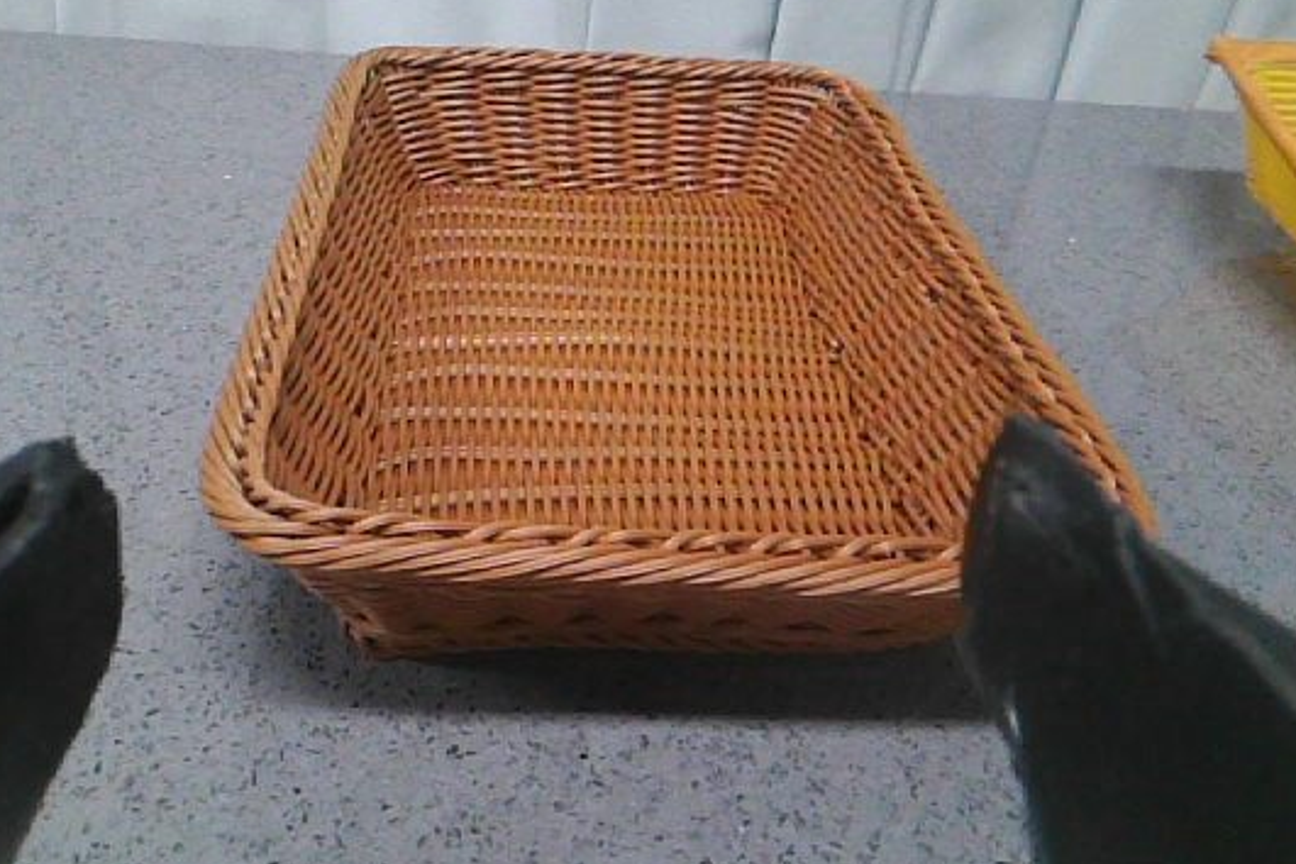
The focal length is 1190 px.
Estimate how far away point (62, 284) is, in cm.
47.8
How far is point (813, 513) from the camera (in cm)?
37.9
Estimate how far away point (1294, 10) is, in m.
0.75
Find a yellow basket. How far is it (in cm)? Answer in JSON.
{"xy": [1292, 84], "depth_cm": 59.7}
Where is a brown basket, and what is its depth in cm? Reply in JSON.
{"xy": [630, 352], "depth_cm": 45.0}
